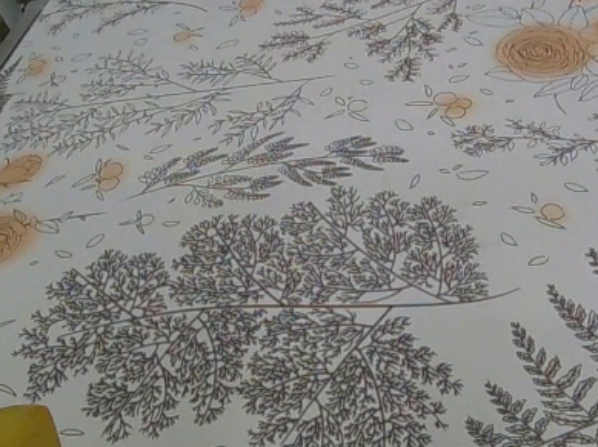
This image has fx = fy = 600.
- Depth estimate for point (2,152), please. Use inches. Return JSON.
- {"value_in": 11.0}
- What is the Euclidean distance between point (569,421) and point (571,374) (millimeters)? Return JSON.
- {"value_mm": 14}
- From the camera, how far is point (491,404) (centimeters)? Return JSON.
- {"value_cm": 16.2}
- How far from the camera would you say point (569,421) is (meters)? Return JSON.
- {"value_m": 0.155}
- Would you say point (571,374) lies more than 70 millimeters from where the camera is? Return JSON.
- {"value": true}
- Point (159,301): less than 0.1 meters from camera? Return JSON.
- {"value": false}
